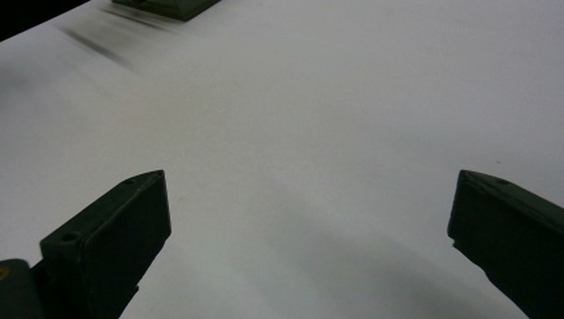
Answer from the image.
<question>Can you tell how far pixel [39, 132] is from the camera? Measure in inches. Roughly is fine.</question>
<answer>~10 in</answer>
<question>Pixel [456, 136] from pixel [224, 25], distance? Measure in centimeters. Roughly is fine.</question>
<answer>~27 cm</answer>
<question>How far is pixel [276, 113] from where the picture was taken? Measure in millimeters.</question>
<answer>~204 mm</answer>
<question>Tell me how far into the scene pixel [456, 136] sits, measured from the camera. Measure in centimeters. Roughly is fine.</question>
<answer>~16 cm</answer>
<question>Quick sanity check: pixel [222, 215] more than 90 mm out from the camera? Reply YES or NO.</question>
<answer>YES</answer>
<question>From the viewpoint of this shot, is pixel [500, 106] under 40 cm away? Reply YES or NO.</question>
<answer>YES</answer>
